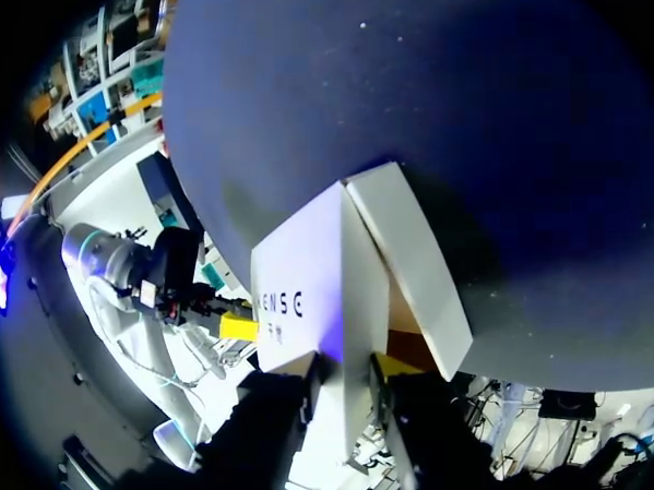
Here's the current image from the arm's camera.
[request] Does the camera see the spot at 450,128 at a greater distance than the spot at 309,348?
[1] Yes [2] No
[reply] 2
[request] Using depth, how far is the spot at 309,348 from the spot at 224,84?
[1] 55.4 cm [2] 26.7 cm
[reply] 2
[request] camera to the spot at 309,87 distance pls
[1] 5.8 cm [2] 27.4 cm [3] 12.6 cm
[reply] 3
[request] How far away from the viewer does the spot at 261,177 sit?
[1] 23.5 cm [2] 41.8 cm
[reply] 1
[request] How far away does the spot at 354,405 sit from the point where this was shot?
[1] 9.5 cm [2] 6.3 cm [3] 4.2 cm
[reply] 1
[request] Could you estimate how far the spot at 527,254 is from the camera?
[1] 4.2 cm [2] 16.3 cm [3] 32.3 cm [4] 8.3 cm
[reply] 4
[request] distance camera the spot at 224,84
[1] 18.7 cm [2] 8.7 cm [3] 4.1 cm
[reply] 1
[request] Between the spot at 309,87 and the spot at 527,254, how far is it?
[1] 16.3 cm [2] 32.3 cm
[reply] 1
